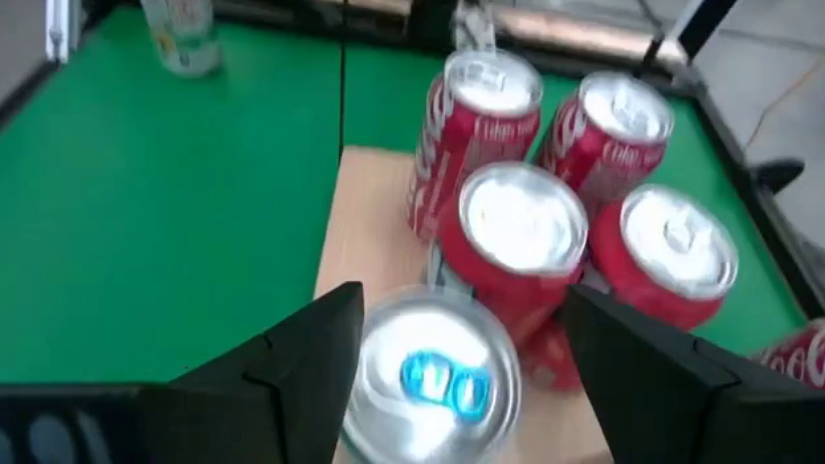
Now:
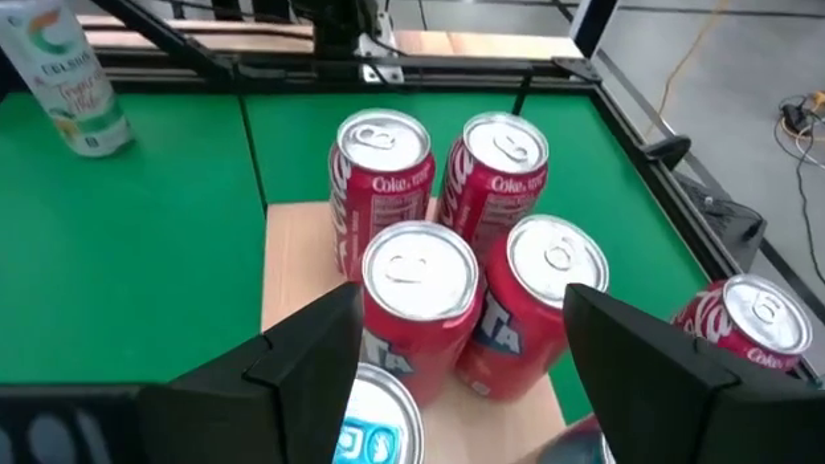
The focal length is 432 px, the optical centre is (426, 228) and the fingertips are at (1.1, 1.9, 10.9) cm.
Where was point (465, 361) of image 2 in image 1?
[537, 340]
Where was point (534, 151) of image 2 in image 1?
[655, 124]
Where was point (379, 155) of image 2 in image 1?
[486, 94]
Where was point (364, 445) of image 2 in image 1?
[450, 386]
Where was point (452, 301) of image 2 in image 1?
[551, 259]
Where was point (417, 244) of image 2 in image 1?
[522, 189]
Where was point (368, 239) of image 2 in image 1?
[455, 186]
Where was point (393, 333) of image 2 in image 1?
[484, 279]
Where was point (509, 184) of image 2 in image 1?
[623, 153]
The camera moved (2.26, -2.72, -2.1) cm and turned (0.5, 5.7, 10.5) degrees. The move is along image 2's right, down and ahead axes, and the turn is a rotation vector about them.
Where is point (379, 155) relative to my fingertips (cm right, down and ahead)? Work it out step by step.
Match in image 1: (486, 94)
Lens distortion: small
With the camera's turn undone = (486, 94) rotated by (-0.5, -5.7, -10.5) degrees = (418, 94)
Parallax in y = 94 − 155 = -61 px
Pixels from centre = 94 − 228 = -134 px
Depth = (focal length × move down − pixels from centre × move ahead) ÷ parallax = (432 × (-2.72) − (-134) × (-2.1)) ÷ (-61) = (-1175.04 − 281.4) ÷ (-61) = -1456.44 ÷ (-61) = 23.9 cm
Right of the camera = (x − centre x) × depth ÷ focal length = (379 − 426) × 23.9 ÷ 432 = -2.6 cm
Down from the camera = (y − centre y) × depth ÷ focal length = (155 − 228) × 23.9 ÷ 432 = -4.0 cm
Offset = (right, down, depth) − fingertips = (-2.6, -4.0, 23.9) − (1.1, 1.9, 10.9) = (-3.7, -5.9, 13.0) cm
Would closing now pinch that exact spot? no
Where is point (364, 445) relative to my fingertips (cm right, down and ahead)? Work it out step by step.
Match in image 1: (450, 386)
Lens distortion: small
With the camera's turn undone = (450, 386) rotated by (-0.5, -5.7, -10.5) degrees = (436, 387)
Parallax in x = 436 − 364 = 72 px
Pixels from centre = 436 − 426 = 10 px
Depth = (focal length × move right − pixels from centre × move ahead) ÷ parallax = (432 × 2.26 − 10 × (-2.1)) ÷ 72 = (976.32 − (-21)) ÷ 72 = 997.32 ÷ 72 = 13.9 cm
Right of the camera = (x − centre x) × depth ÷ focal length = (364 − 426) × 13.9 ÷ 432 = -2.0 cm
Down from the camera = (y − centre y) × depth ÷ focal length = (445 − 228) × 13.9 ÷ 432 = 7.0 cm
Offset = (right, down, depth) − fingertips = (-2.0, 7.0, 13.9) − (1.1, 1.9, 10.9) = (-3.1, 5.1, 3.0) cm
Would closing now pinch that exact spot? no
